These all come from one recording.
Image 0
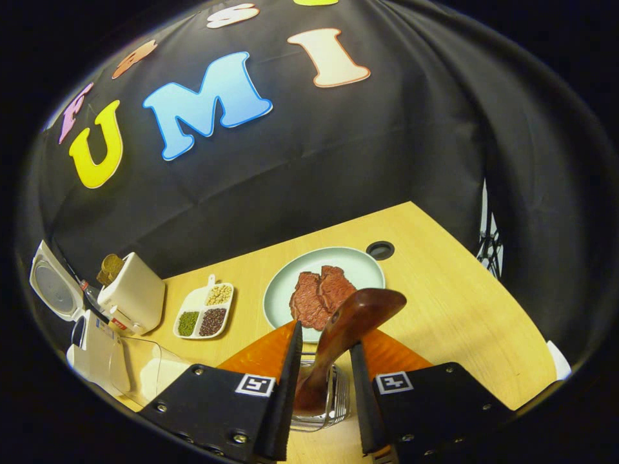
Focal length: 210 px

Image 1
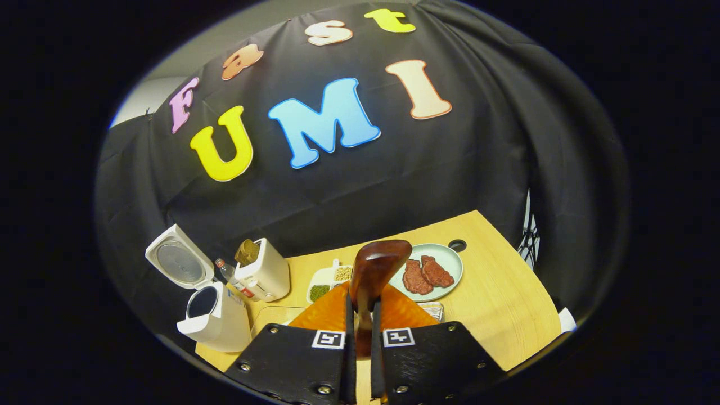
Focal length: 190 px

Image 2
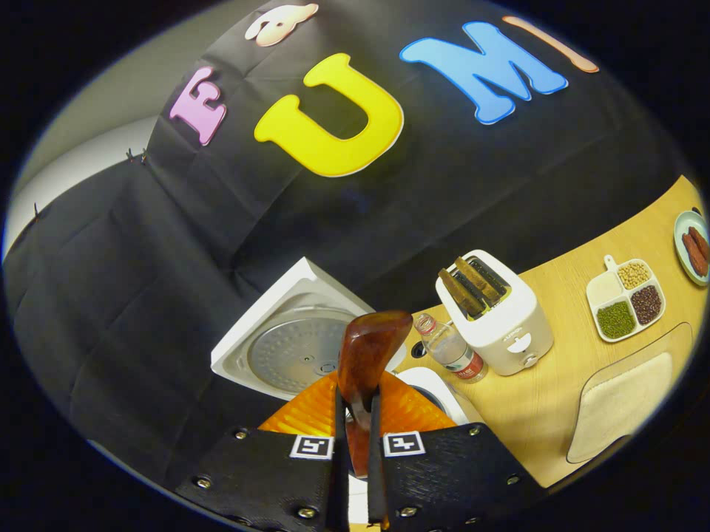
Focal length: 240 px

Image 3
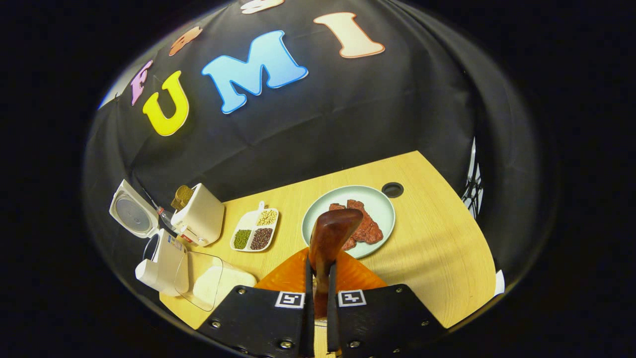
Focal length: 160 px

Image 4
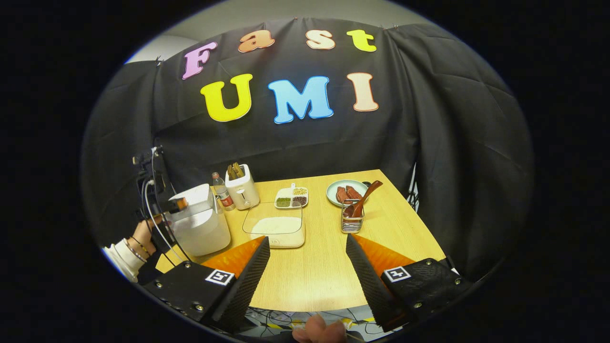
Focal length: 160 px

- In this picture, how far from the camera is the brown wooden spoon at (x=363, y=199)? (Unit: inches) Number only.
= 19.3
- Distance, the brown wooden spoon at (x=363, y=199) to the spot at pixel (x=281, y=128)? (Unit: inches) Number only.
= 24.7
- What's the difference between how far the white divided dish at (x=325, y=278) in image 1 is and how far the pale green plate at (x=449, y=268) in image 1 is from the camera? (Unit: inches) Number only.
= 4.6
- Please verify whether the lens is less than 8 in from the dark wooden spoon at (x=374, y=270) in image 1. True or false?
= true
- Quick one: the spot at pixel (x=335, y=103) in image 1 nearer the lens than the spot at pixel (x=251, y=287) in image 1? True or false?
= false
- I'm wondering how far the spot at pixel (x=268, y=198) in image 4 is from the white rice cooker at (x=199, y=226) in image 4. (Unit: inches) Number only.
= 16.5
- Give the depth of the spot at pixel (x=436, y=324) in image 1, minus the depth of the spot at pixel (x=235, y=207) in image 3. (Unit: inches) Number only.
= -19.7
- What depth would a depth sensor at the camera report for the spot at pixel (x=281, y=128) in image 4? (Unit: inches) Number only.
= 33.3
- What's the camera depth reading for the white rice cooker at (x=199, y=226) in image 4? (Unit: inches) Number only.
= 14.4
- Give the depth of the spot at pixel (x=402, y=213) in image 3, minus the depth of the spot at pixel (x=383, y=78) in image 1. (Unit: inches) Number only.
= -6.6
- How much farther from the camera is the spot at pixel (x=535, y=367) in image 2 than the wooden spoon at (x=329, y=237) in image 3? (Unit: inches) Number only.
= 7.7
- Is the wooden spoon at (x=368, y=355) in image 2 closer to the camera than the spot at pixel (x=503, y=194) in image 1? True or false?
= true
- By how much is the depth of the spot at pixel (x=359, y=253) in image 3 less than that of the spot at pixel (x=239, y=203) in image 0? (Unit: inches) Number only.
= 11.8
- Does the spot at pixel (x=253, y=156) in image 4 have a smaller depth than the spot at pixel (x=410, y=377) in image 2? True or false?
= false
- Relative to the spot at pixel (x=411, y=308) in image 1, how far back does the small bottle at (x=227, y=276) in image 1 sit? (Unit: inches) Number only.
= 12.8
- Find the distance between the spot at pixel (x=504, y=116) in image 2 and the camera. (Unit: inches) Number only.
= 13.3
